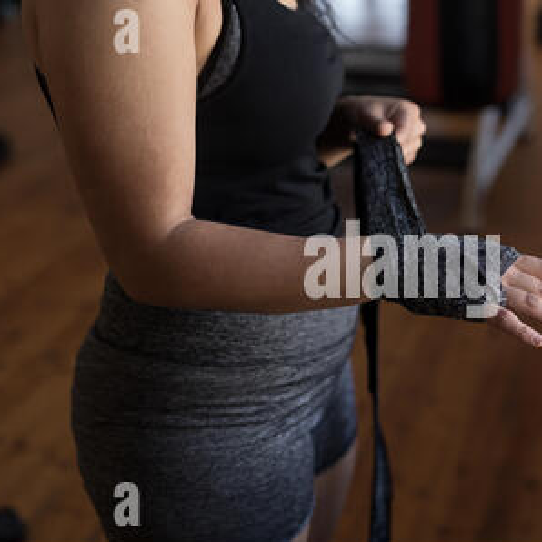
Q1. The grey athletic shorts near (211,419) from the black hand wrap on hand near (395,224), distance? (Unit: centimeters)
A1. 36.9 centimeters

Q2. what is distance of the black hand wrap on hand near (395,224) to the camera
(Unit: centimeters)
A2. 145.9 centimeters

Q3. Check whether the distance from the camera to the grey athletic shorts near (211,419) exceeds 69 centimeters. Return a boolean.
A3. true

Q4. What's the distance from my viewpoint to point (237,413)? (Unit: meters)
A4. 1.639 meters

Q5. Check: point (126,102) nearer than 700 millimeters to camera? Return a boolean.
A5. false

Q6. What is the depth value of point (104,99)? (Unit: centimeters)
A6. 129.8 centimeters

